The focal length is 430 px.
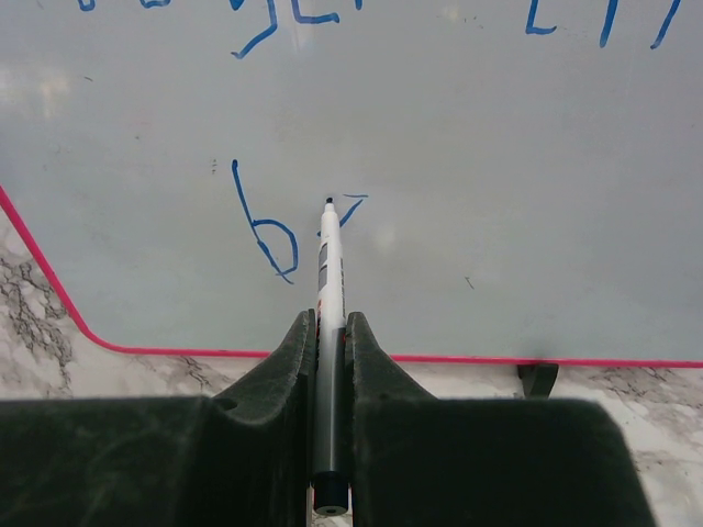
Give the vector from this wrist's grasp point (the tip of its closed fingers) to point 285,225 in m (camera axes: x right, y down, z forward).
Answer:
(-0.029, -0.040, 0.066)

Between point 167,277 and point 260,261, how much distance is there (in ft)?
0.185

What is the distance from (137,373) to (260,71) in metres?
0.226

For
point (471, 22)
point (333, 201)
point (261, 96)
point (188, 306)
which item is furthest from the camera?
point (188, 306)

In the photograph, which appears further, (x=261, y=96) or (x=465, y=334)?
(x=465, y=334)

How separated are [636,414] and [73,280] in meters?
0.358

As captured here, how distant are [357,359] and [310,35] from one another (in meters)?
0.124

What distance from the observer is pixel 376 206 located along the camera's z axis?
0.675ft

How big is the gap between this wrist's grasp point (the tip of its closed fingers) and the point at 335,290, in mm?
12

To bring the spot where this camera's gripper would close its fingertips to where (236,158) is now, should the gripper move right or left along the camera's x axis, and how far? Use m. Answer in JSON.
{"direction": "left", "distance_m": 0.047}

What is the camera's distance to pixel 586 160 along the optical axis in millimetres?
184

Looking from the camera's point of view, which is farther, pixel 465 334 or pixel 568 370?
pixel 568 370

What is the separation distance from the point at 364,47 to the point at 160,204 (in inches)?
4.80

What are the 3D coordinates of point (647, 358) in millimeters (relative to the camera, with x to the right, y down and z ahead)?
(182, 57, 264)

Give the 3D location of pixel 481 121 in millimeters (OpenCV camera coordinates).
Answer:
(52, -60, 176)

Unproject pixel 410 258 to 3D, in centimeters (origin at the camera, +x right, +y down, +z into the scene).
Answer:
(2.9, -0.4, 22.5)

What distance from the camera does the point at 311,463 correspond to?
91 mm

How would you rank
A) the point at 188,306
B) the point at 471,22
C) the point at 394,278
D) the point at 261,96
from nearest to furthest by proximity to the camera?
the point at 471,22, the point at 261,96, the point at 394,278, the point at 188,306

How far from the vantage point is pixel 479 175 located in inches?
7.55

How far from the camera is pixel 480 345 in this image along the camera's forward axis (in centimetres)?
26.5

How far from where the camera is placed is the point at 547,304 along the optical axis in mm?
240

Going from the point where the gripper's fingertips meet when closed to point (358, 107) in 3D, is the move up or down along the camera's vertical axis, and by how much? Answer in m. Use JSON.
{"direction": "up", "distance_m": 0.085}

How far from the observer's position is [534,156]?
18.4cm

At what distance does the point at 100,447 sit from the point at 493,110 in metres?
0.177

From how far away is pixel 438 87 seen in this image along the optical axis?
0.169m

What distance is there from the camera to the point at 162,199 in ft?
0.685

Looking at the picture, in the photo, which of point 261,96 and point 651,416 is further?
point 651,416
